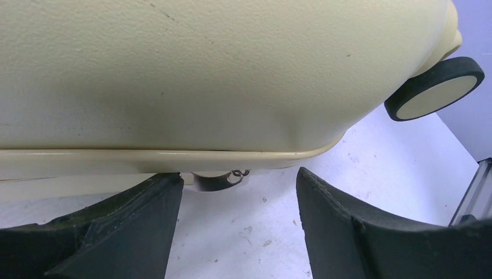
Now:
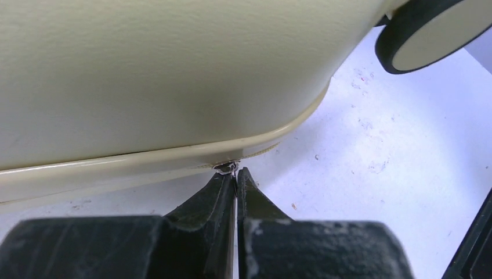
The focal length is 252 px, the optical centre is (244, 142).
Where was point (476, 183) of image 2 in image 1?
[438, 218]
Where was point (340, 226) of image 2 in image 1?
on the gripper
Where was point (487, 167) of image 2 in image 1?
[446, 206]
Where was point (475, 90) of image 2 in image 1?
[437, 140]
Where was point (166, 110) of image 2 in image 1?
[279, 124]
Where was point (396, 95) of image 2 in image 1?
[378, 137]
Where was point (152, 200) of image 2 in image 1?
hidden
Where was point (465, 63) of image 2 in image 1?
[430, 117]
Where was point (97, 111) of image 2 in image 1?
[245, 119]
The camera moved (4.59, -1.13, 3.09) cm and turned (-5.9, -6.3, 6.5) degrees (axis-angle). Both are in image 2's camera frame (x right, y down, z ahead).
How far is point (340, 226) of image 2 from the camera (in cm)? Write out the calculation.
In image 1: it moves with the camera, so can't triangulate
Depth ≈ 3.3 cm
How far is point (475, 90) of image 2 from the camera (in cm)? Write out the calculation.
In image 1: (437, 140)
Lens distortion: small
Corrected for the turn = (437, 140) rotated by (5.9, 6.3, -6.5) degrees = (485, 86)
Shift in x = 485 - 475 = 10 px
Pixels from centre = 485 - 244 = 241 px
Depth = (focal length · move right - pixels from centre · move ahead) / shift = (252 · 4.59 - 241 · 3.09) / 10 = (1156.68 - 744.69) / 10 = 411.99 / 10 = 41.2 cm
